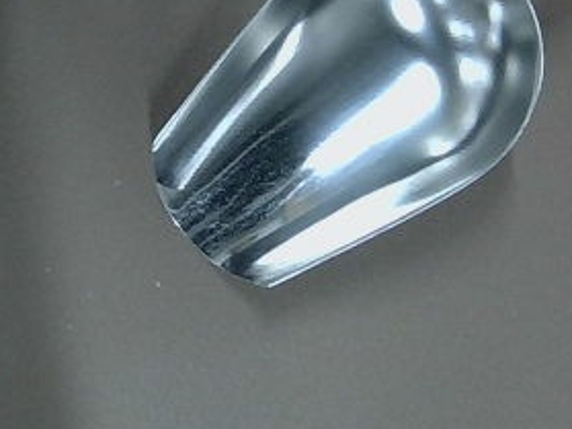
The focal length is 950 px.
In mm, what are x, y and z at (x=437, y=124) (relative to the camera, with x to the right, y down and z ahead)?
(54, -33, 349)

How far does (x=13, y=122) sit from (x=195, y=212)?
79mm

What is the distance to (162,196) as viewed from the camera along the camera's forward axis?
1.176 feet

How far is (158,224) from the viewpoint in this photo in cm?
36.3

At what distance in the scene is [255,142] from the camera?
35.0 cm

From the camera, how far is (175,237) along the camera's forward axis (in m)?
0.36

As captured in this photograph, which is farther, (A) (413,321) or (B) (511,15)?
(A) (413,321)

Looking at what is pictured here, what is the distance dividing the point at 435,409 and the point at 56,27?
0.21 metres

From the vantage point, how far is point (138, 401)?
365 mm

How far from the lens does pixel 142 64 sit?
1.181 ft

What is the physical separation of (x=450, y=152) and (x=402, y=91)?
2.8 cm

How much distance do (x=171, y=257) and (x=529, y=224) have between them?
0.14 m

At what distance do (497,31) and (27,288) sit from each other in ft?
0.65

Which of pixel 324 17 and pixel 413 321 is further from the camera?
pixel 413 321

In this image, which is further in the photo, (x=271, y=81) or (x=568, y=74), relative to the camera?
(x=568, y=74)

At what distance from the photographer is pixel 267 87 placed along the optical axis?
0.34 metres

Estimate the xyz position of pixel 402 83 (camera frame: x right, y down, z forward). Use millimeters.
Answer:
(42, -47, 348)

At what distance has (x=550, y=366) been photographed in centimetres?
38.0

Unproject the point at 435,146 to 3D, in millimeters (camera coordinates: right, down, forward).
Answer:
(53, -24, 349)

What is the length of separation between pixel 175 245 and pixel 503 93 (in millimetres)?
132

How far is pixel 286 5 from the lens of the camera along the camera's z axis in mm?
337
